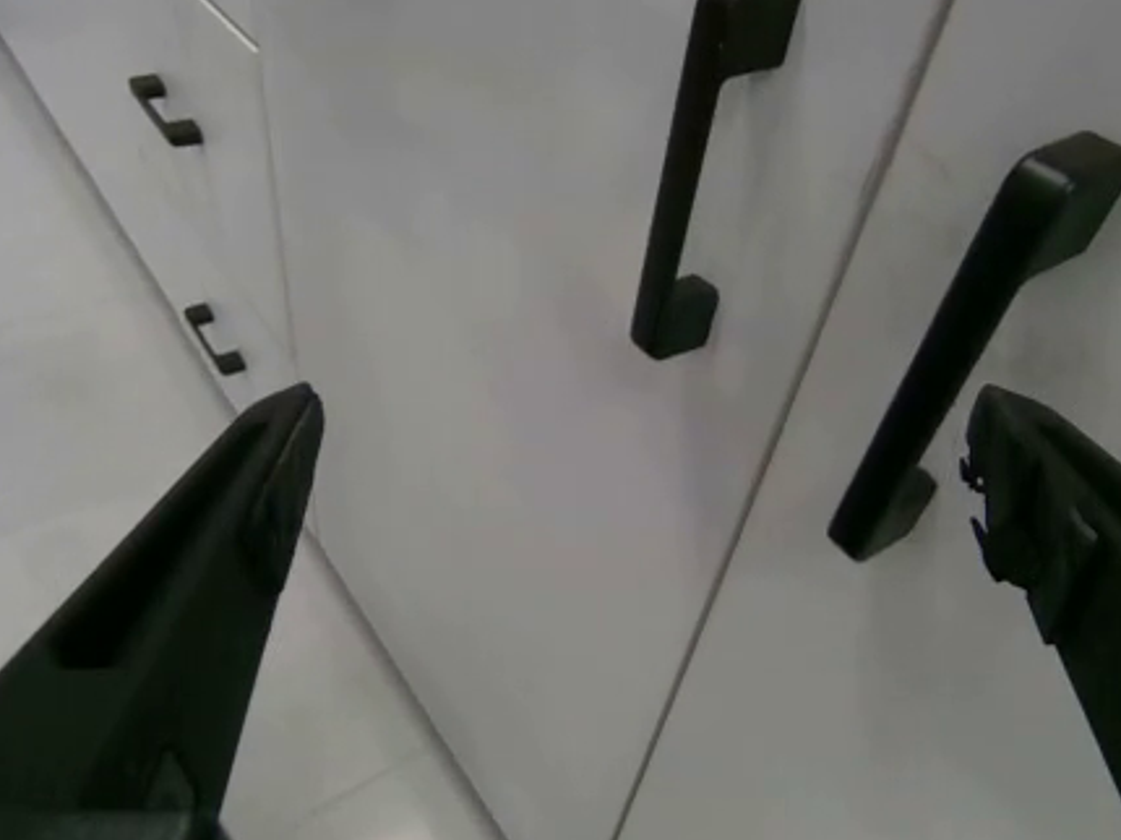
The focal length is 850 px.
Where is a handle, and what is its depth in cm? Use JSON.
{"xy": [1062, 183], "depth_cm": 12.4}
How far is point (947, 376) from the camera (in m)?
0.149
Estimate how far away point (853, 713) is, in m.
0.235
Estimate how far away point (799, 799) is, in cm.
27.2
